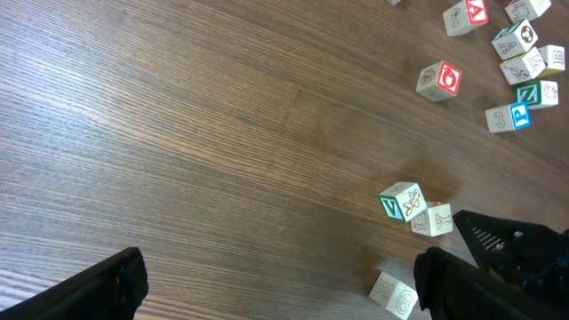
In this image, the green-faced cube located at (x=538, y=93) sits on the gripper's right.
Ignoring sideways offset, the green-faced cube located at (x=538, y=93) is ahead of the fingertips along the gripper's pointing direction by 0.286 m.
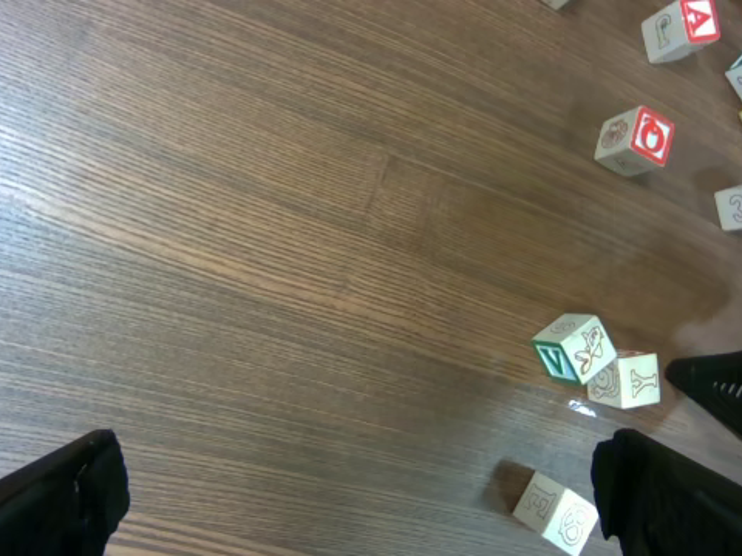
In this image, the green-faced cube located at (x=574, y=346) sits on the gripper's right.
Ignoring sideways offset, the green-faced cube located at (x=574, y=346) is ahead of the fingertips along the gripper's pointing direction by 0.168 m.
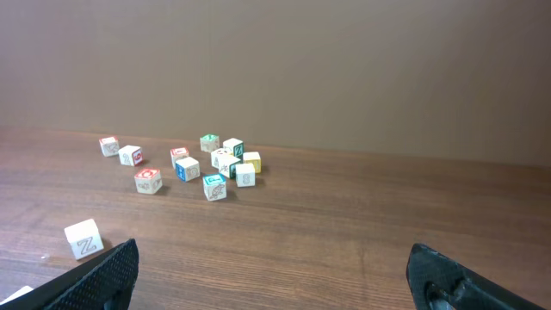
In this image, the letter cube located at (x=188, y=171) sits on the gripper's left.
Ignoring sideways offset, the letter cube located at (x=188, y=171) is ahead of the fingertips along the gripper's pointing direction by 0.351 m.
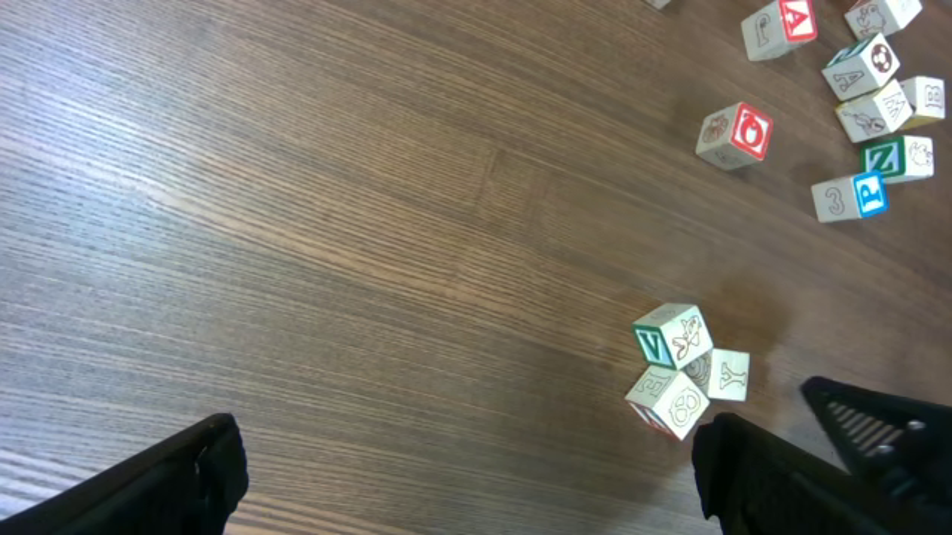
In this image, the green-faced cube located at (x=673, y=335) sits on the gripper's right.
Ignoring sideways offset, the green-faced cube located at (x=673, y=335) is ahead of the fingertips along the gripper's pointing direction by 0.167 m.
